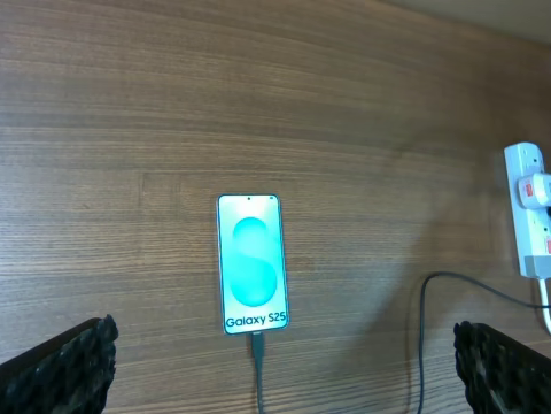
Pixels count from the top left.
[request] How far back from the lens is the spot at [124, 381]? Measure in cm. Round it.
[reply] 34 cm.
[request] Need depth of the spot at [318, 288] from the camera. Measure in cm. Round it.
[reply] 42 cm.
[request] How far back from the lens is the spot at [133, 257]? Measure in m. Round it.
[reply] 0.37 m.
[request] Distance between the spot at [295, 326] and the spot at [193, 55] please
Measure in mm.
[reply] 325 mm.
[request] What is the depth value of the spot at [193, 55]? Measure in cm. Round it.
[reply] 43 cm.
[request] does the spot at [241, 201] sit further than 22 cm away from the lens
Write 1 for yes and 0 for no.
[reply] 1
